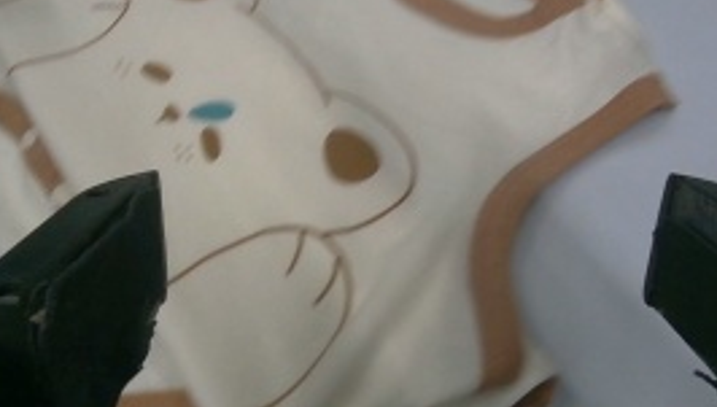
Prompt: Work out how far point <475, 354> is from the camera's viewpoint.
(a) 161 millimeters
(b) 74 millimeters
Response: (a) 161 millimeters

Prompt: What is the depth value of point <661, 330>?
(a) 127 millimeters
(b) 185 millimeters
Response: (b) 185 millimeters

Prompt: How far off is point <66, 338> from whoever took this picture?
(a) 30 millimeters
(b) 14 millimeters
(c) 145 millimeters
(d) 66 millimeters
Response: (d) 66 millimeters

